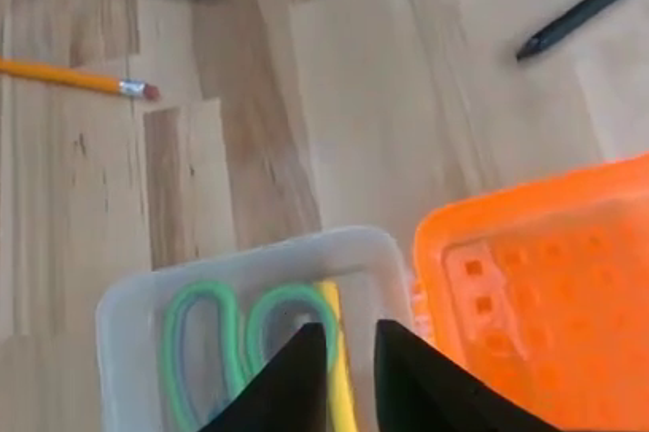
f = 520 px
**Question:** If air were blown at the yellow pencil near (31, 70) from the photo's middle outward, which way would the yellow pencil near (31, 70) be pushed, left or right?
**Answer:** Left.

**Question:** Suppose a robot labels objects in order along a horizontal pass, and the green-handled scissors near (244, 356) gets an earlier label than the yellow pencil near (31, 70). Did it start at the left or right?
**Answer:** Right.

**Question:** If fog creeps into the image from the bottom edge, which of the yellow pencil near (31, 70) or the green-handled scissors near (244, 356) is swallowed first?
**Answer:** The green-handled scissors.

